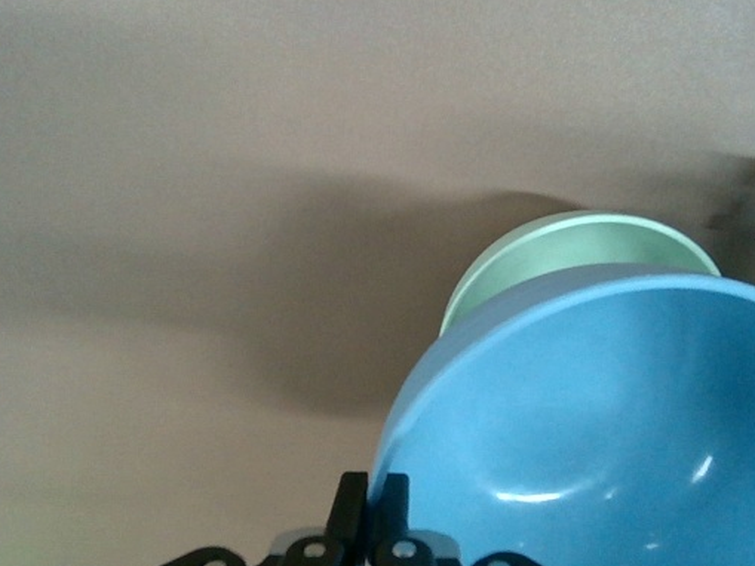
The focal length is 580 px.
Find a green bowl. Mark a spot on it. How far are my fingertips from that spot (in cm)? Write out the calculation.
Where the fingertips would meet: pixel (373, 527), depth ≈ 16.4 cm
Green bowl: pixel (568, 245), depth ≈ 25.2 cm
Forward = object depth - fingertip depth = 25.2 - 16.4 = 8.8 cm
Right of the fingertips ≈ 8.0 cm
Down from the fingertips ≈ -9.1 cm
Straight-line distance = √(forward² + right² + down²) = √(8.8² + 8.0² + (-9.1)²) = 15.0 cm
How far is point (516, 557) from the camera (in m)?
0.113
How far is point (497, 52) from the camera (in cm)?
24.9
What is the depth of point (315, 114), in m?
0.257
